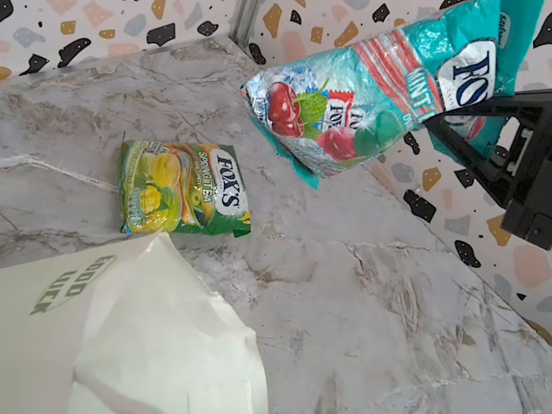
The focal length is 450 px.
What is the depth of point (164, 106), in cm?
63.6
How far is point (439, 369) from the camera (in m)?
0.520
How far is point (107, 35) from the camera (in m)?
0.664
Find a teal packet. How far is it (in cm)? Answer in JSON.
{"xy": [335, 104], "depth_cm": 29.6}
